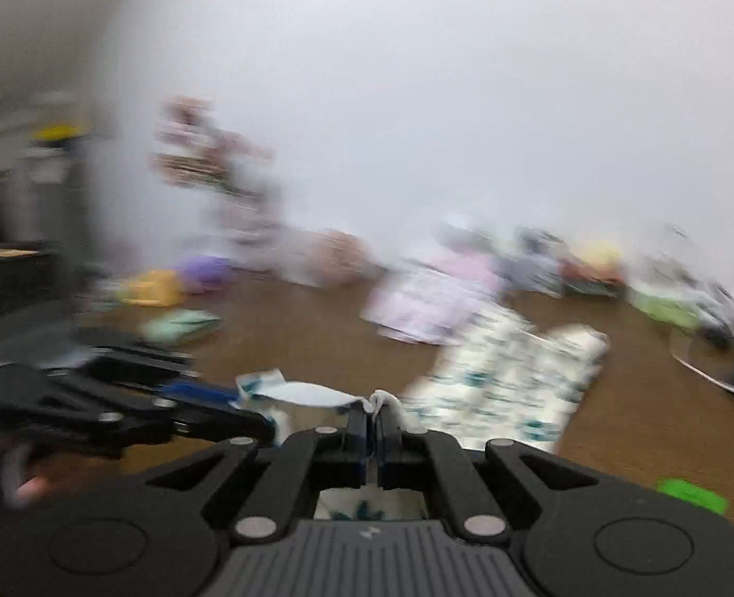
> how far away is point (557, 124) from the camera in this shot
[A] 0.62 m [B] 0.32 m [C] 0.17 m [D] 0.09 m
[A]
> Estimate the distance that separates point (577, 585) and point (442, 555).
[A] 0.02 m [B] 0.04 m
[A]
> What's the range from the camera to point (445, 137)?
[A] 0.75 m [B] 1.63 m
[A]
> From this vantage point, how far off is point (523, 376)?
[A] 0.39 m [B] 0.22 m
[A]
> Which is further off, point (442, 555) or point (532, 265)?
[A] point (442, 555) [B] point (532, 265)
[B]
> Point (291, 307) — depth?
[A] 0.76 m [B] 7.17 m [C] 3.40 m [D] 1.61 m
[A]
> How far does point (523, 376) sit from point (445, 137)?
[A] 0.55 m [B] 1.07 m
[A]
> If I'm looking through this camera, how far away is point (577, 585)?
[A] 0.07 m [B] 0.04 m
[B]
